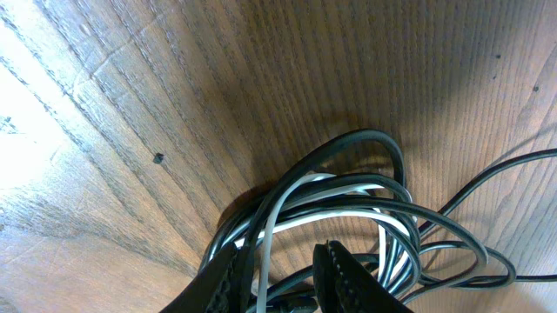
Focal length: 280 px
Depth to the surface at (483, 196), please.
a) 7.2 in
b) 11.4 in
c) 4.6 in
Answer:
a) 7.2 in
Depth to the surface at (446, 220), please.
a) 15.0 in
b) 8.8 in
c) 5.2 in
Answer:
c) 5.2 in
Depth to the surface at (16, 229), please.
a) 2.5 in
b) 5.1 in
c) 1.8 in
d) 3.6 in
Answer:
d) 3.6 in
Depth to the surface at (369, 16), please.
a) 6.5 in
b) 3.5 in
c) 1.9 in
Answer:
b) 3.5 in
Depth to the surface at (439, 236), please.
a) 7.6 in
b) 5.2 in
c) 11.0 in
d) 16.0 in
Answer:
a) 7.6 in
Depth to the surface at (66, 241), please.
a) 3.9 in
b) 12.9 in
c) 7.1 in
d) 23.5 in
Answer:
a) 3.9 in
